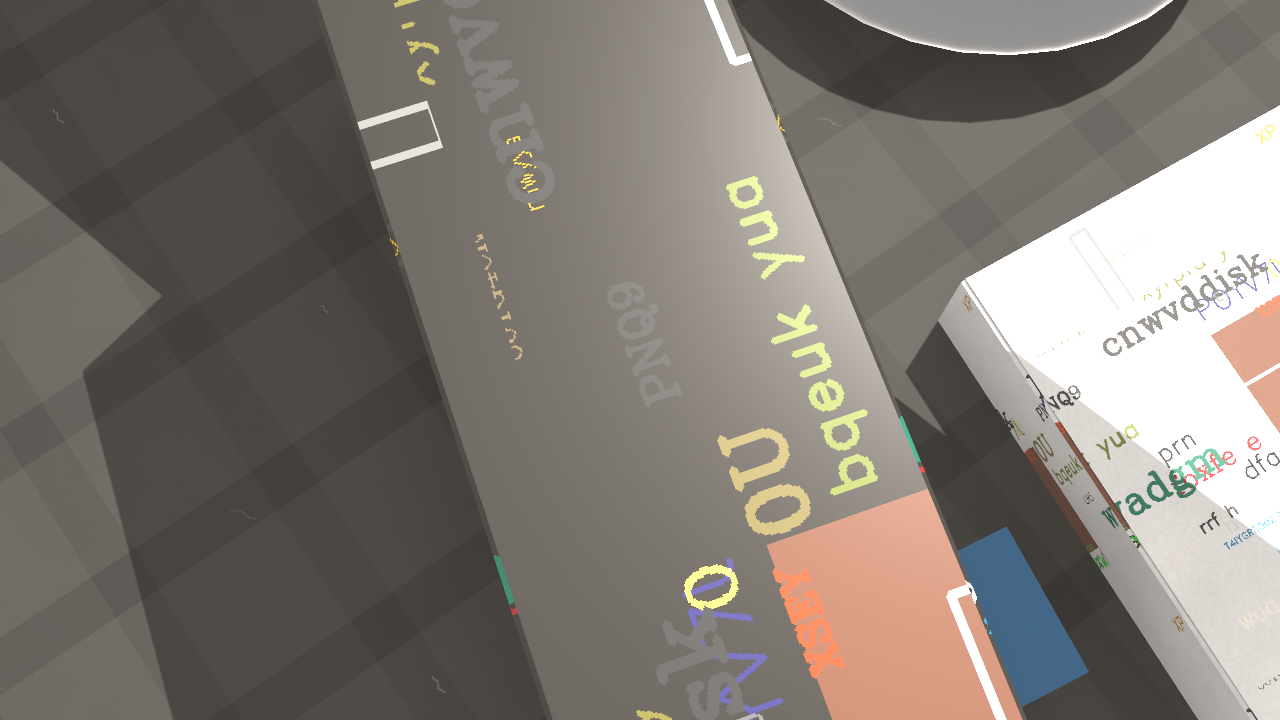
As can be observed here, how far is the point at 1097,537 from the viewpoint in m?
0.370

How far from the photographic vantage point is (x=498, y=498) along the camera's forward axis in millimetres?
225

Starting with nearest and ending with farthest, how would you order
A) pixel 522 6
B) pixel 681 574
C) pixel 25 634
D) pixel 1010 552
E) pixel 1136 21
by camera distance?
pixel 681 574
pixel 522 6
pixel 1010 552
pixel 25 634
pixel 1136 21

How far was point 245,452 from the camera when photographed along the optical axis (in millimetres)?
385

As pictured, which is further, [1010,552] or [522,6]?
[1010,552]

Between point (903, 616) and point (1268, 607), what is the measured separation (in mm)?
162

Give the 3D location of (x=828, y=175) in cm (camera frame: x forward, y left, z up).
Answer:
(40.7, -4.9, 4.8)

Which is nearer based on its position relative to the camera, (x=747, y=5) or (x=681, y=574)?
(x=681, y=574)

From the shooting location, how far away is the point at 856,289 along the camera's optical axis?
398 millimetres

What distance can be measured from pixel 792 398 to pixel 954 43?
19.5 cm

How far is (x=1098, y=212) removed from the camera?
1.224 ft

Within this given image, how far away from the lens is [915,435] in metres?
0.388

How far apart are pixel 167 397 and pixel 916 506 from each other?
22.6 centimetres

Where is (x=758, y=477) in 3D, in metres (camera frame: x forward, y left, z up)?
(0.226, -0.017, -0.017)

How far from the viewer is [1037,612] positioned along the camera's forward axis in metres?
0.340

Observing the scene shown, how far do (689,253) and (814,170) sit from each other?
0.586 feet

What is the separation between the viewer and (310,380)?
0.390 meters

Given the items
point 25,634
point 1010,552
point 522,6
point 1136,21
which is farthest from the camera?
point 1136,21

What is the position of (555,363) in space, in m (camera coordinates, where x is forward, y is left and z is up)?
(0.231, 0.012, -0.001)

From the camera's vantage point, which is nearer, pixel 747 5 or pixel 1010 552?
pixel 1010 552

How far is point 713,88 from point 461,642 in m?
0.176

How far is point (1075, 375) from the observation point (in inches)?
14.23
